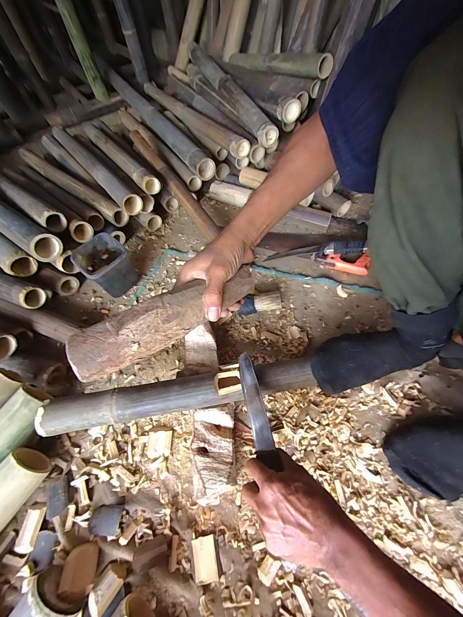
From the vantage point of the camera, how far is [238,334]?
1.934 ft

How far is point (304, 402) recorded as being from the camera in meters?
0.491

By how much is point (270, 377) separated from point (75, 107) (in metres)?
1.693

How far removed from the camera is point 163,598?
36.7 centimetres

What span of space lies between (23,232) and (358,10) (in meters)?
0.950

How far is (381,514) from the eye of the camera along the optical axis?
0.397 meters

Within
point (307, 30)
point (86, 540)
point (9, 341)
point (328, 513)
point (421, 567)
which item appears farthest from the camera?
point (307, 30)

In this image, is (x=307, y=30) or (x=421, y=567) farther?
(x=307, y=30)

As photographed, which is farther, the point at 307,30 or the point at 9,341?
the point at 307,30

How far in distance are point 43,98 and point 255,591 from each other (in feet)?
6.855

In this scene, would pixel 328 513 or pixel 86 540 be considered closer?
pixel 328 513

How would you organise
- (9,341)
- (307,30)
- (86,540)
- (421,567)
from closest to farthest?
(421,567) → (86,540) → (9,341) → (307,30)

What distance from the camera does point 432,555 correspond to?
36.5cm

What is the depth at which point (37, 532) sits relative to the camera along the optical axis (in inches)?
16.09

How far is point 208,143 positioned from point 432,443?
1002 millimetres

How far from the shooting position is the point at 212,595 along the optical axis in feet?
1.191

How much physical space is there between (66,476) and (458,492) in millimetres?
671

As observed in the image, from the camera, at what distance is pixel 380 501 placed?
405mm

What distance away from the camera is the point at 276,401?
49.7 centimetres

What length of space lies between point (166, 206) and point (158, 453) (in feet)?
2.333

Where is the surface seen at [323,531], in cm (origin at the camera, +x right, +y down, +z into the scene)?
(10.4, 25.1, 27.5)

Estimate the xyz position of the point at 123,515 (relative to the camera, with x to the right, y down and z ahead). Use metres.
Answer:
(-0.184, 0.355, 0.419)

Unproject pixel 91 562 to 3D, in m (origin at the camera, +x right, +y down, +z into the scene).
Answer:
(-0.220, 0.397, 0.383)
